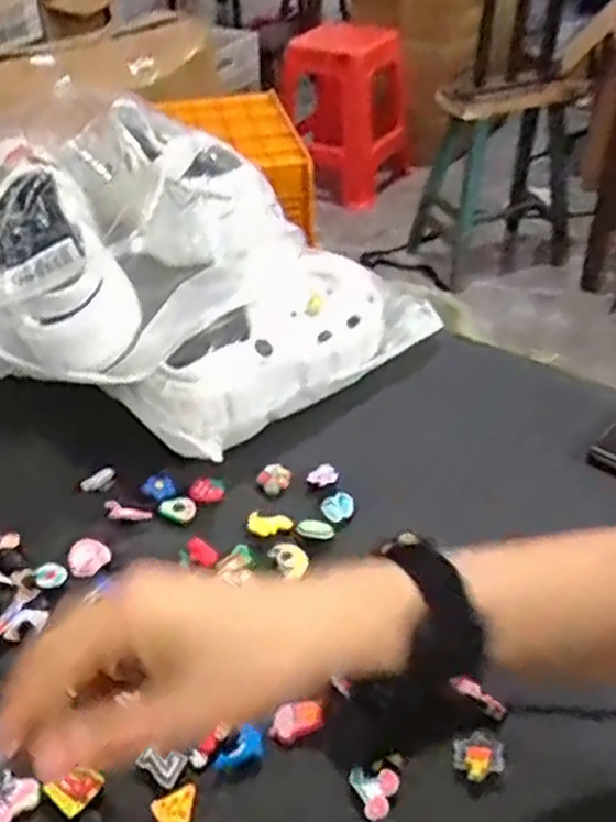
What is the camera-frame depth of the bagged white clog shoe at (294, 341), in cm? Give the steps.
Opposite edges: (153, 433), (396, 287)
True size parallel to the image plane ≈ 23.5 cm
Size in pixels = √((396 − 153)² + (433 − 287)²) = 283 px
Focal length ≈ 800 px
Depth = focal length × true size / size in pixels = 800 × 23.5 / 283 = 66.4 cm
